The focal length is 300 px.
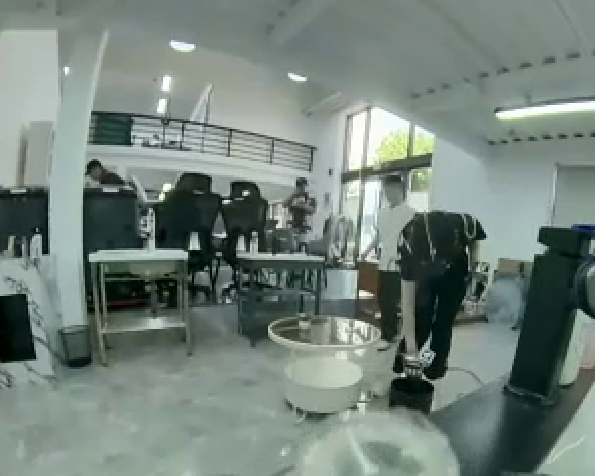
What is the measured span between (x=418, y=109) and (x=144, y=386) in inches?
173.06

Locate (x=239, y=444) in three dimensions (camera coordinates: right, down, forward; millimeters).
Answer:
(-360, 1041, 1381)

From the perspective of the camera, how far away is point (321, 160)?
8.665m

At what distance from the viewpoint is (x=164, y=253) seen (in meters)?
2.612

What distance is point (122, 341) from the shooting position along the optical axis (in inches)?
110.00

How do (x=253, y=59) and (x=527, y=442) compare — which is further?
(x=253, y=59)

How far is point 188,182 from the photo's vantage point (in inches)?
118.65

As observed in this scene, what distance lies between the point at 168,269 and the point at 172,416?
1229mm

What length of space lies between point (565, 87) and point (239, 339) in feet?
14.508

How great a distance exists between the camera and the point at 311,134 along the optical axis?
8773 millimetres

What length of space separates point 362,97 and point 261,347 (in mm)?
3147

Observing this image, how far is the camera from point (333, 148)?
856.3 centimetres

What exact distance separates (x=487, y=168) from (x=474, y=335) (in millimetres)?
3172

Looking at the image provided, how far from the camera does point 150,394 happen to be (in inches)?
73.55

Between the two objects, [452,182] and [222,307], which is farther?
[452,182]

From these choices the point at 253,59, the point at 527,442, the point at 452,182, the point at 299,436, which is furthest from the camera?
the point at 452,182

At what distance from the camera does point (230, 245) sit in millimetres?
3249

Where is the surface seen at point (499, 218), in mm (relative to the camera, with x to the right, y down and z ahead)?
(3354, -505, 4599)

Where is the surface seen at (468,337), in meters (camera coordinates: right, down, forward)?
(2.095, 1.159, 3.220)

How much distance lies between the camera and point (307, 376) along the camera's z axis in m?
1.641

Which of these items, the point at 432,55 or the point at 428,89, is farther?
the point at 428,89

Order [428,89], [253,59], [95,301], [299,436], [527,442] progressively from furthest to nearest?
[428,89] > [253,59] > [95,301] > [299,436] > [527,442]

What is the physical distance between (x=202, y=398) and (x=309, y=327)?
2.917 feet
